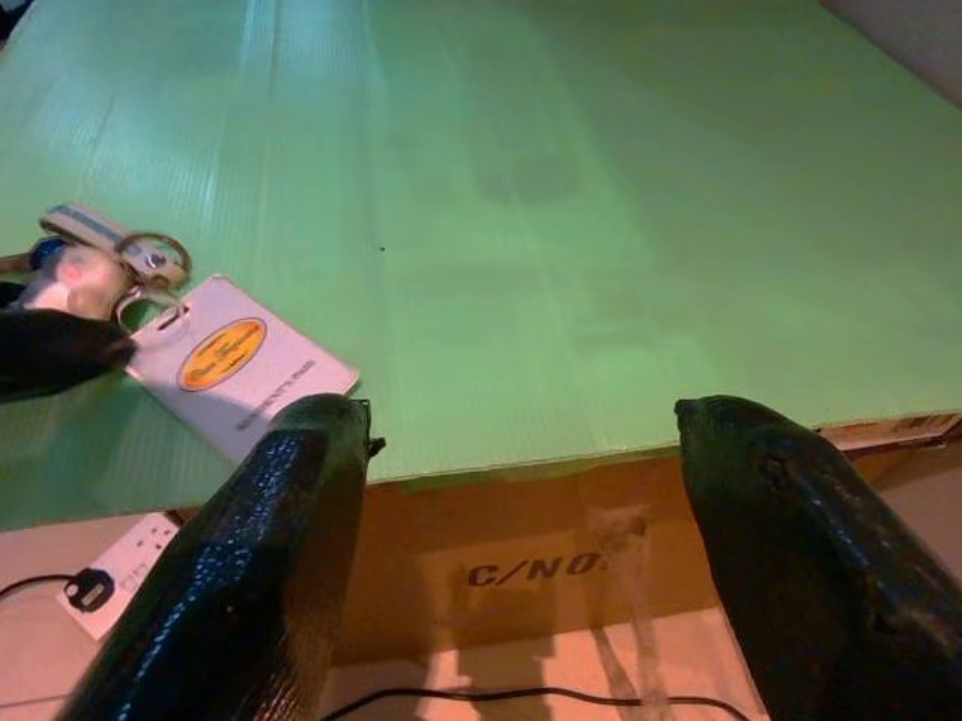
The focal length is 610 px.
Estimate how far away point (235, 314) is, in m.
0.228
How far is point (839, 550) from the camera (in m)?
0.062
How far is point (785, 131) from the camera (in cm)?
35.8
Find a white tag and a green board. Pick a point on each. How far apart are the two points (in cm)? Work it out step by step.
White tag: pixel (229, 364), depth ≈ 21.2 cm
Green board: pixel (565, 217), depth ≈ 28.6 cm
Offset in the image plane ≈ 14.6 cm
Depth offset = 28.6 - 21.2 = 7.4 cm
Total distance = sqrt(offset in the image plane^2 + depth offset^2) = sqrt(14.6^2 + 7.4^2) = 16.4 cm
